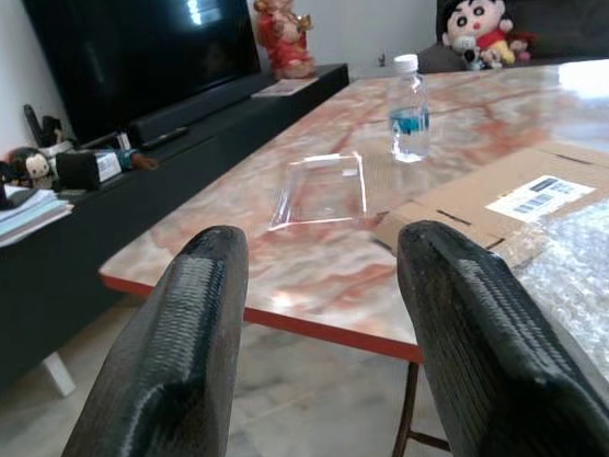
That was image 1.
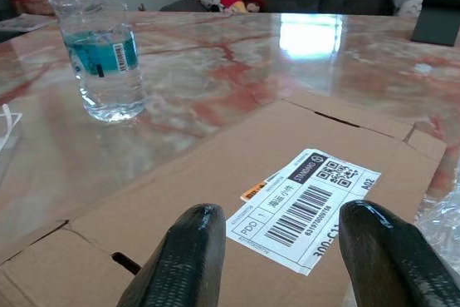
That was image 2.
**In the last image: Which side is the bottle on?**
left

